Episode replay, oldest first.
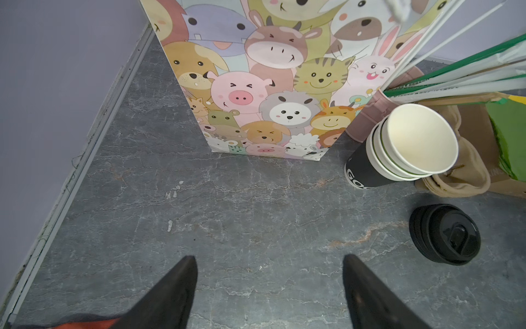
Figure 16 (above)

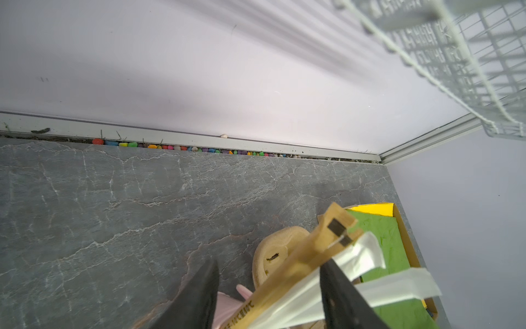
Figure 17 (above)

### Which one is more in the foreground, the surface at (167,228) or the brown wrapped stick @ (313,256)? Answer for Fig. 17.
brown wrapped stick @ (313,256)

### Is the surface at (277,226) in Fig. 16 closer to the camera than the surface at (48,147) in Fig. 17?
no

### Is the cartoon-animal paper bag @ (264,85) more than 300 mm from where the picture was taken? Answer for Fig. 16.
no

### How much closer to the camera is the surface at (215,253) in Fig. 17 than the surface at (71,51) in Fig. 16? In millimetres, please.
92

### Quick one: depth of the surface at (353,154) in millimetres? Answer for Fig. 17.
541

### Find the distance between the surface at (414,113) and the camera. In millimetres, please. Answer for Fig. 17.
425

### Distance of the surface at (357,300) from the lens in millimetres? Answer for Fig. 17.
65

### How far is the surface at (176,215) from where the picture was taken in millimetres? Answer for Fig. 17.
237

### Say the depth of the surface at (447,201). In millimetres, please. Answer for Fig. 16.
355

